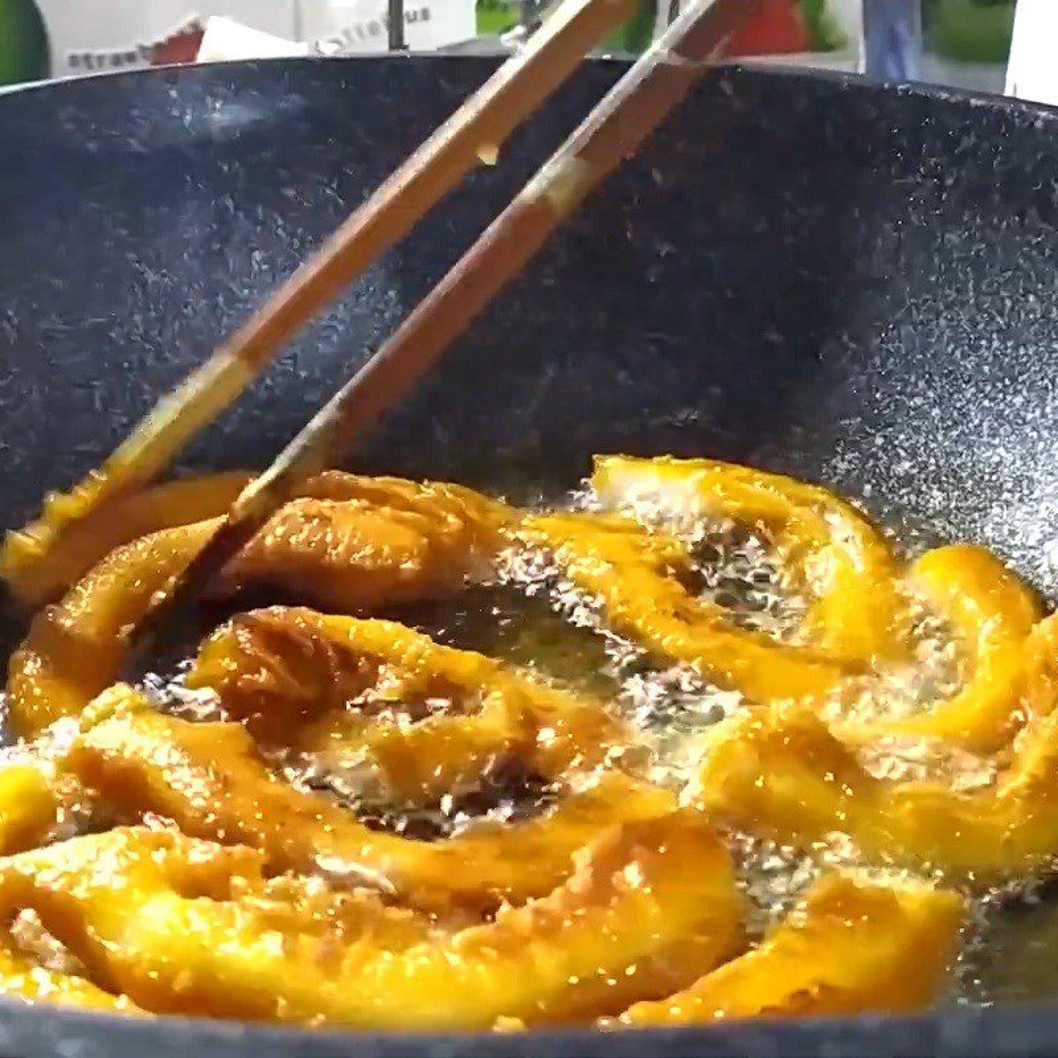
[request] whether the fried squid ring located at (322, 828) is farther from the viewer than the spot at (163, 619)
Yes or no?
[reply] No.
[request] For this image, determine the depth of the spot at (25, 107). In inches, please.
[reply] 19.0in.
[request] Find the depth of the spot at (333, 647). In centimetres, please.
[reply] 43.7cm.
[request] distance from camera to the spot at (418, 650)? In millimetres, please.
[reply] 435mm.
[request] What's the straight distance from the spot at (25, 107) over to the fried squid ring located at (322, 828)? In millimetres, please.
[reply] 182mm.
